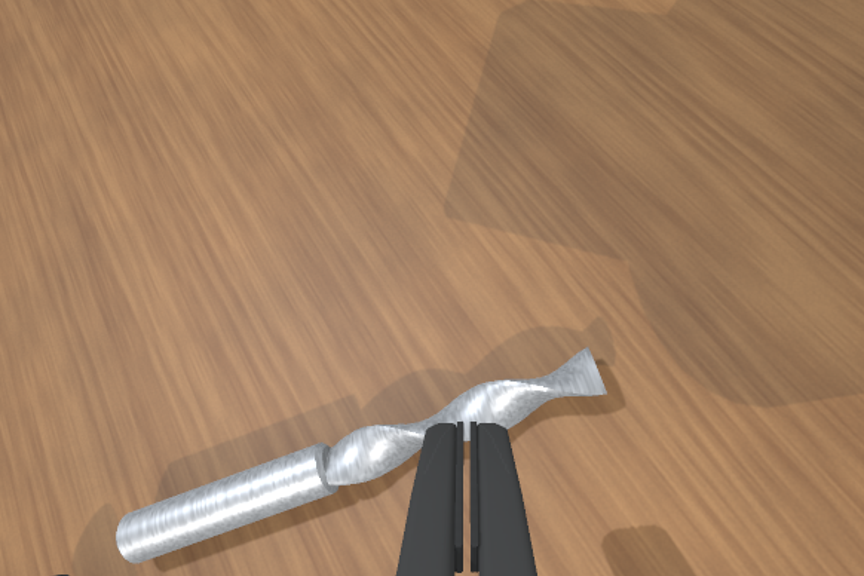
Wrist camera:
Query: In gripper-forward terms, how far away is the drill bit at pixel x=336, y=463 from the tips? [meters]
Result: 0.032 m.
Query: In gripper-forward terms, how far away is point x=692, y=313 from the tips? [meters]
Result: 0.051 m.
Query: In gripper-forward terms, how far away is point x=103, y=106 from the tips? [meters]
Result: 0.168 m.
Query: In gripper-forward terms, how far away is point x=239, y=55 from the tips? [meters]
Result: 0.168 m.
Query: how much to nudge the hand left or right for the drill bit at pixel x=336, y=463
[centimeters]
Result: Left: 3.3 cm.
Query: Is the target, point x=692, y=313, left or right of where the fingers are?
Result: Right.
